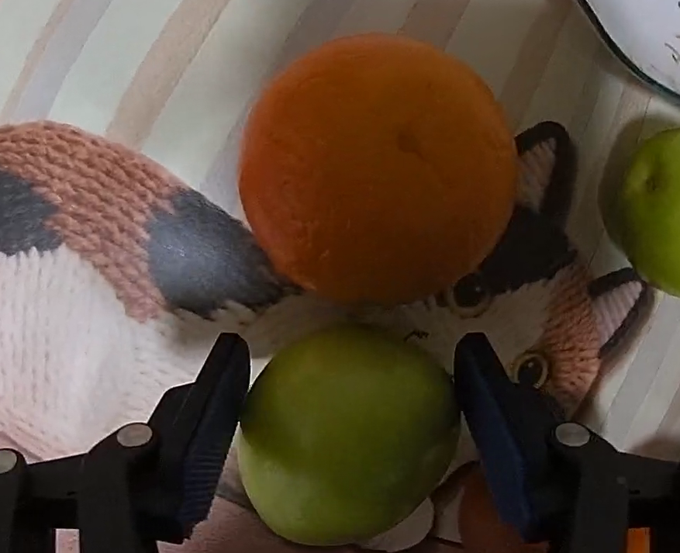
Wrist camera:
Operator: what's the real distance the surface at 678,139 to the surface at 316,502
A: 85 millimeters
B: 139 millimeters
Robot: B
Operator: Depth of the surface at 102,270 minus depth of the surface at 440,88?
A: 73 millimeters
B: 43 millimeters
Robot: B
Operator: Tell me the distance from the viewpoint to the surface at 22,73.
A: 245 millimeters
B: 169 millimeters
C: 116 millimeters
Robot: C
